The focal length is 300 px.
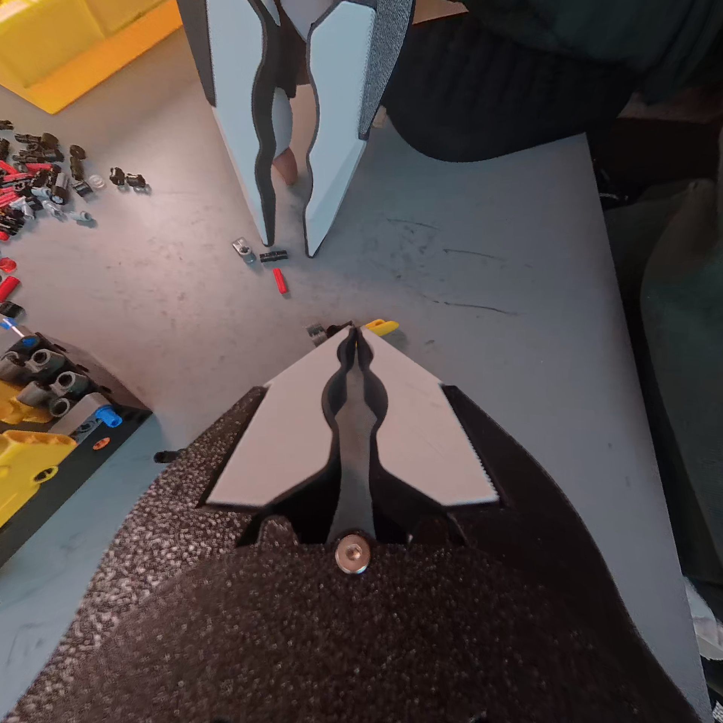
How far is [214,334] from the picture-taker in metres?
0.168

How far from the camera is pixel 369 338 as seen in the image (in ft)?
0.403

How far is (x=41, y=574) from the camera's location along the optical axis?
13.1 centimetres

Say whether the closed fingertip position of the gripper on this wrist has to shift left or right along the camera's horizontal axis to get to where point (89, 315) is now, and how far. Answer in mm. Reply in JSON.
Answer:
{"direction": "left", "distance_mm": 151}

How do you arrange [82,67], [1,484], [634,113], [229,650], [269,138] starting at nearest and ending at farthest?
[229,650]
[1,484]
[269,138]
[82,67]
[634,113]

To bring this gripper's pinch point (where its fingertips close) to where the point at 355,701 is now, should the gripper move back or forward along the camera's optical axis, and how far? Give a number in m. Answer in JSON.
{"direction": "back", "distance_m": 0.115}

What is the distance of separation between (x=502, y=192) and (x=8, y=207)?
310 mm

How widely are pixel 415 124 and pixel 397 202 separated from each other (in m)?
0.056

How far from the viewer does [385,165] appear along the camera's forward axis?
209 millimetres

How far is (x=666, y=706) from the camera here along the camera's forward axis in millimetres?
40

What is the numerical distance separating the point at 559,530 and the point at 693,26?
0.318 m

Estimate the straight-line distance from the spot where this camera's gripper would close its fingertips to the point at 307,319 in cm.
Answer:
3.8

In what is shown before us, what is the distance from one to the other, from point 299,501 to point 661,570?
0.581 ft

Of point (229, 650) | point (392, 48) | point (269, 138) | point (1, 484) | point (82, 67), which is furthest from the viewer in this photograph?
point (82, 67)

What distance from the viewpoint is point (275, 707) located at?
0.037 meters

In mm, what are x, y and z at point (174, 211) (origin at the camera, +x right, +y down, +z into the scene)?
(-118, -95, 192)

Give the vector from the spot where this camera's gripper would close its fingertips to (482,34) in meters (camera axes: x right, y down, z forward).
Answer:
(0.089, -0.226, 0.070)

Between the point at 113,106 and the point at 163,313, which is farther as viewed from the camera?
the point at 113,106

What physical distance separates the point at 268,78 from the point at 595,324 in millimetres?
211

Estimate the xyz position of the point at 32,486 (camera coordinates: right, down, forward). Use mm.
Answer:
(-117, 45, 108)

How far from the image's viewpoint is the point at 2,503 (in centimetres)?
10.2

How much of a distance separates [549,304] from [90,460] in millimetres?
249

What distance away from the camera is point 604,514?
144mm

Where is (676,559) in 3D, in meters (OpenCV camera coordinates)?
(0.144, 0.091, 0.139)

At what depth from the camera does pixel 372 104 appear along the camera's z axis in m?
0.131

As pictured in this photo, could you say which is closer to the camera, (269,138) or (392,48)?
(392,48)

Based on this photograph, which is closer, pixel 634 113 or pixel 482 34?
pixel 482 34
